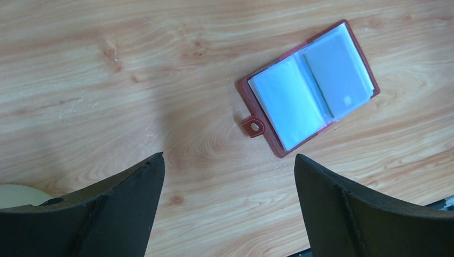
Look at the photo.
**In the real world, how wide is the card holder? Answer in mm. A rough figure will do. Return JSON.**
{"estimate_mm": 101}

